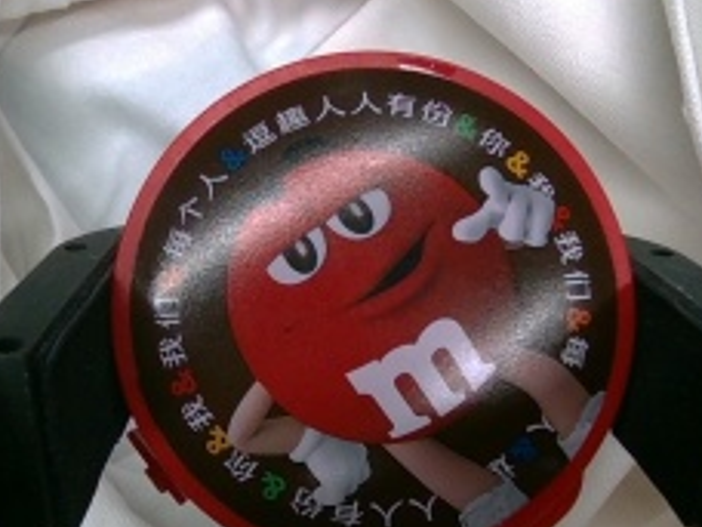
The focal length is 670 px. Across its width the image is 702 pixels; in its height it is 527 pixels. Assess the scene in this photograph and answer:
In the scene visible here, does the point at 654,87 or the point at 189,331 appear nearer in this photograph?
the point at 189,331

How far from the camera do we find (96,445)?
3.12 inches

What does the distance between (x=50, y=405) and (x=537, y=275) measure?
5.8cm

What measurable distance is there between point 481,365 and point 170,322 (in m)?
0.038

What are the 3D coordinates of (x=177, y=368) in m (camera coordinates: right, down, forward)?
(-0.021, 0.013, 0.081)

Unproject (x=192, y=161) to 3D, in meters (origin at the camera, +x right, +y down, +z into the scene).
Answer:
(-0.020, -0.013, 0.082)

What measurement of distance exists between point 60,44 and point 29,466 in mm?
163

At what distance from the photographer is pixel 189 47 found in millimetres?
196

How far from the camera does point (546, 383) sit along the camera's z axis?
0.083 m

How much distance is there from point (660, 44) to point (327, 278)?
122mm

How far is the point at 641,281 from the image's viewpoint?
0.089 m

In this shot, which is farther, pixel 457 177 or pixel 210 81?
pixel 210 81

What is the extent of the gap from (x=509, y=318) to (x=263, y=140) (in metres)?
0.037

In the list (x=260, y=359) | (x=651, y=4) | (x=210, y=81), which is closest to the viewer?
(x=260, y=359)

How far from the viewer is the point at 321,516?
0.262ft

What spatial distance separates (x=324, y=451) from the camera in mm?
80

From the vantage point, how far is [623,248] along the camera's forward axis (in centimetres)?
8.6

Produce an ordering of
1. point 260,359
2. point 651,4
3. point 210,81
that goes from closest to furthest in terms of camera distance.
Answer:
point 260,359, point 651,4, point 210,81

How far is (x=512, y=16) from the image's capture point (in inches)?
6.64

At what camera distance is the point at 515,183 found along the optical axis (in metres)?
0.084

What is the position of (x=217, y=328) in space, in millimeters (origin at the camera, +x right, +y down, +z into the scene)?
(-16, 8, 81)

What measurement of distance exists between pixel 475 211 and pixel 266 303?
28mm
